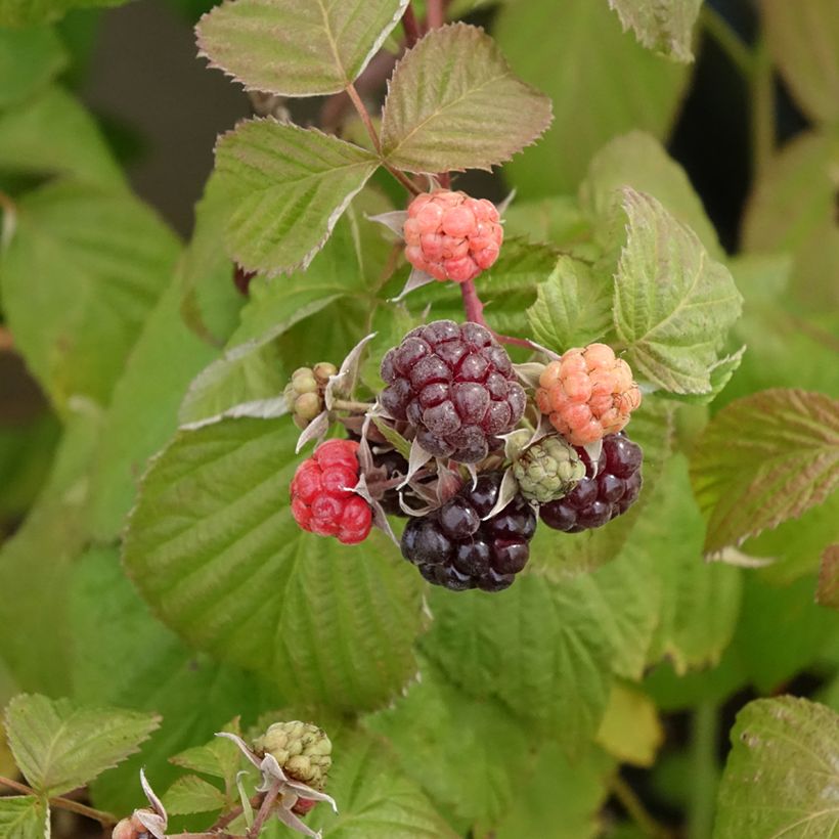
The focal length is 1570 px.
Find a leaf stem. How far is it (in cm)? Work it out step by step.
Pixel: (378, 141)
Edge pixels: (347, 88), (414, 194)
Size in pixels = sqrt((414 - 347)^2 + (194 - 88)^2) = 125 px
Physical size ≈ 1.5 cm
Depth = focal length * physical size / size in pixels = 1570 * 1.5 / 125 = 18.8 cm
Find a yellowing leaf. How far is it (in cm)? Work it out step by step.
Pixel: (457, 105)
Edge pixels: (384, 114), (545, 97)
Size in pixels = sqrt((545 - 384)^2 + (114 - 97)^2) = 162 px
Physical size ≈ 2.0 cm
Depth = focal length * physical size / size in pixels = 1570 * 2.0 / 162 = 19.4 cm
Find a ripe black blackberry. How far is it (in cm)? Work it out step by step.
Pixel: (452, 389)
Edge pixels: (403, 340), (497, 434)
Size in pixels = sqrt((497 - 403)^2 + (434 - 340)^2) = 133 px
Physical size ≈ 1.4 cm
Depth = focal length * physical size / size in pixels = 1570 * 1.4 / 133 = 16.5 cm
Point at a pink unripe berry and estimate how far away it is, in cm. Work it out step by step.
Pixel: (452, 235)
Edge pixels: (404, 225), (500, 245)
Size in pixels = sqrt((500 - 404)^2 + (245 - 225)^2) = 98 px
Physical size ≈ 1.1 cm
Depth = focal length * physical size / size in pixels = 1570 * 1.1 / 98 = 17.6 cm
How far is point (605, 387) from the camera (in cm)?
16.6
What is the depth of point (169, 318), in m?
0.255
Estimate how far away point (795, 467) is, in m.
0.210
